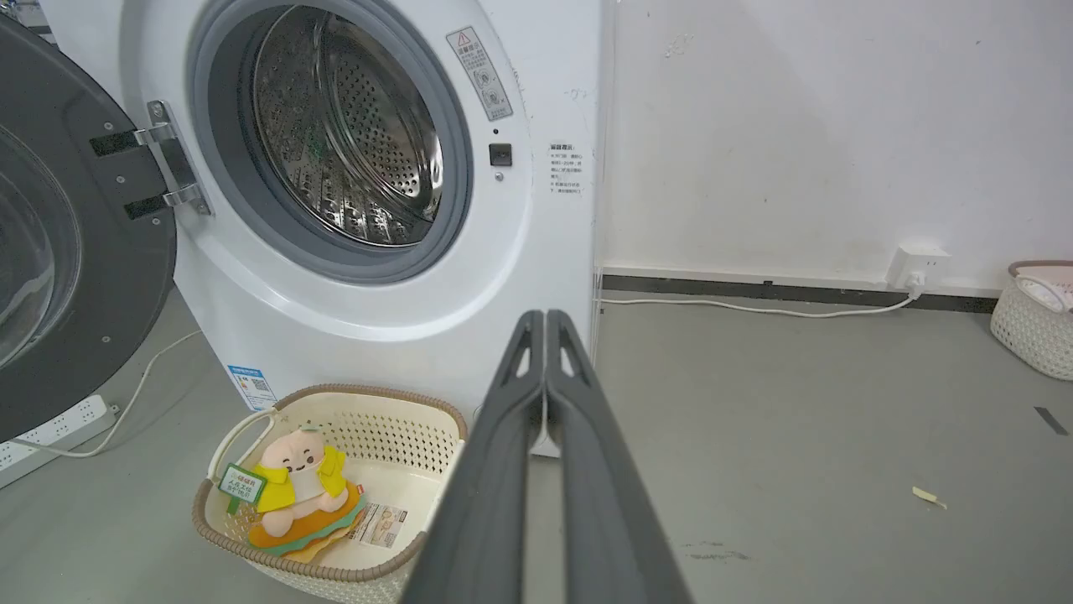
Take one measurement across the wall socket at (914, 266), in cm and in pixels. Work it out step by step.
Actual size ≈ 11.0 cm
Edge pixels: (891, 265), (947, 269)
Size in pixels = √((947 - 891)² + (269 - 265)²) = 56 px
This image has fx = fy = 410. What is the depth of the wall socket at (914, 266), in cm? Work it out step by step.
Distance = focal length · actual size / size in pixels = 410 · 11.0 / 56 = 80.5 cm
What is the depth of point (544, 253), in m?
0.436
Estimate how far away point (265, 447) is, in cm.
55.7
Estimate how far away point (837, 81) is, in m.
0.726
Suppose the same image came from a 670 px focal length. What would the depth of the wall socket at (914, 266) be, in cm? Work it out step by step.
Distance = focal length · actual size / size in pixels = 670 · 11.0 / 56 = 131.6 cm
